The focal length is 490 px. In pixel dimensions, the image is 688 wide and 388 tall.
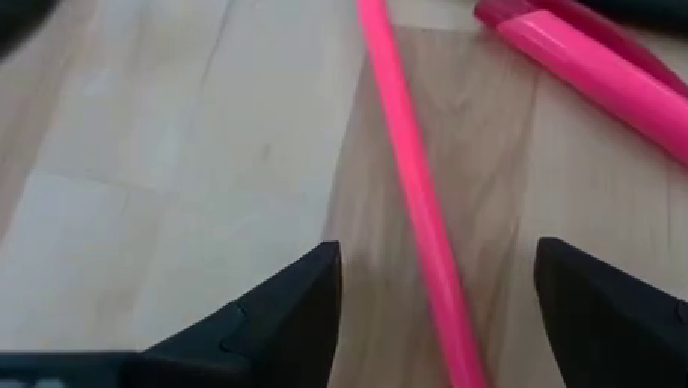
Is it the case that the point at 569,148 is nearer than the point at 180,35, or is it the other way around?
the point at 569,148

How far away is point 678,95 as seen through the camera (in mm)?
99

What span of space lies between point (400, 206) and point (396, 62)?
0.037 m

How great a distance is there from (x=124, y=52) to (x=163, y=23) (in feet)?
0.045

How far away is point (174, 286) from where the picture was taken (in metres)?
0.126

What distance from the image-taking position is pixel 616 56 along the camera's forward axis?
0.345 ft

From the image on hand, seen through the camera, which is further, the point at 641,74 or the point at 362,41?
the point at 362,41

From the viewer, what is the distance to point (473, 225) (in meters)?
0.112

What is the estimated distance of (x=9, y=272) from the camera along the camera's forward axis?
13.8cm

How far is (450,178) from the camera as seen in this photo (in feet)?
0.379

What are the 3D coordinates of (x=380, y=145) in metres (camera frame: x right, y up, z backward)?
(0.009, 0.012, -0.121)

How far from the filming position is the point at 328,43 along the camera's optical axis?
0.132 m

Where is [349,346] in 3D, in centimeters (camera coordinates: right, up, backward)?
(0.2, -3.4, -11.2)

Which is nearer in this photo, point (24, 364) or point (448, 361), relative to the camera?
point (24, 364)

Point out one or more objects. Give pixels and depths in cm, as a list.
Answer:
- thin pink pencil (405, 113): 11.9 cm
- thick pink pen (669, 113): 9.9 cm

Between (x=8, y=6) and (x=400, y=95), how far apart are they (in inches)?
5.03

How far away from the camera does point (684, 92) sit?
10.3 cm

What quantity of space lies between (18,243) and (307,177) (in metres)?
0.080
